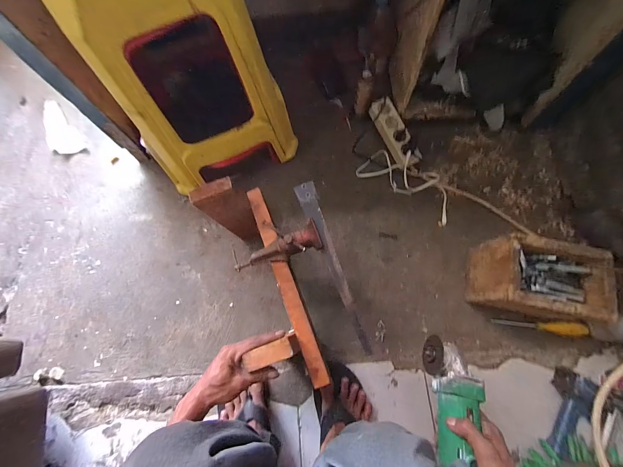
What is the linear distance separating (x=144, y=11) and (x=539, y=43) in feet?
2.66

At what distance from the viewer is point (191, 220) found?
762 millimetres

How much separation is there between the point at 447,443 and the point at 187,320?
0.59 meters

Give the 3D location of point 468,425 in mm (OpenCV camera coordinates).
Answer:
(229, 281, 399)

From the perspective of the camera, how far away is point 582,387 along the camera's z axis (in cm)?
57.1

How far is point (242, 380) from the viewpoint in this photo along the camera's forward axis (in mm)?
430

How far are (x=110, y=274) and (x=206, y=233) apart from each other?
26.8 cm

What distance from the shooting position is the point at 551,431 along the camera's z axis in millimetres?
573

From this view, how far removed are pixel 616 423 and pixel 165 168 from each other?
115.9cm

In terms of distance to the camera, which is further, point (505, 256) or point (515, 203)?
point (515, 203)

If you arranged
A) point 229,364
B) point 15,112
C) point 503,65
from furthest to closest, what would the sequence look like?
point 15,112 → point 503,65 → point 229,364

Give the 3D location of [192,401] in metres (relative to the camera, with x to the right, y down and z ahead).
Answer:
(-0.178, 0.251, 0.406)

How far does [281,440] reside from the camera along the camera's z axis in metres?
0.58

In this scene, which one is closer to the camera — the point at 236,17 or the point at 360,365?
the point at 236,17

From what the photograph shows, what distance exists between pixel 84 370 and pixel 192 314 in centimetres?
27.5

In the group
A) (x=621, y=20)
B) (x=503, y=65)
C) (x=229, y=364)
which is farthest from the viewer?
(x=503, y=65)

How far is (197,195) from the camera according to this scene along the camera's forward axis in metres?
0.49

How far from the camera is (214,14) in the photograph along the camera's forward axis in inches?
17.51

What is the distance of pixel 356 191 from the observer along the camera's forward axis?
774 millimetres

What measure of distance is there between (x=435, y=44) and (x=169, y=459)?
0.82m

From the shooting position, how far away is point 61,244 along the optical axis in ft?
2.43

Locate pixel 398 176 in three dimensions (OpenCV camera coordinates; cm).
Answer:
(24.6, -16.1, 76.6)

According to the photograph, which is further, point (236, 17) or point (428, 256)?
point (428, 256)
